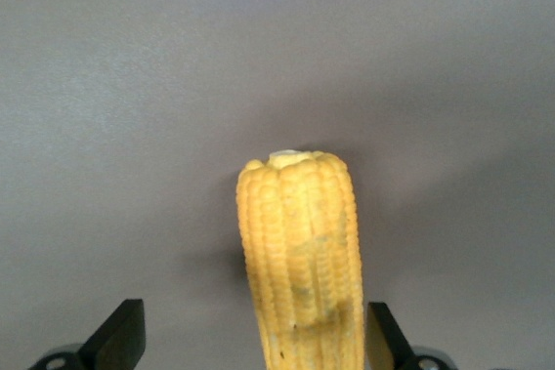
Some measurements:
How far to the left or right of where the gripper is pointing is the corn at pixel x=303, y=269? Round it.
2cm right.

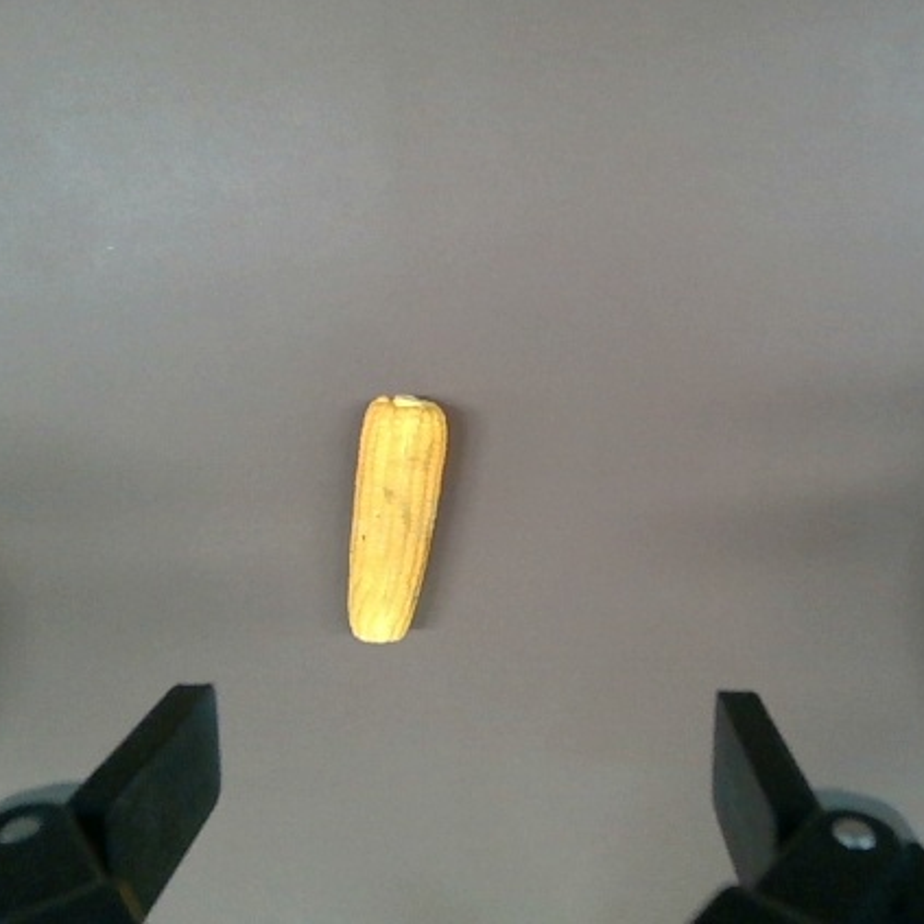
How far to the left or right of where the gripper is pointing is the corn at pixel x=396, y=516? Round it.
6cm left.

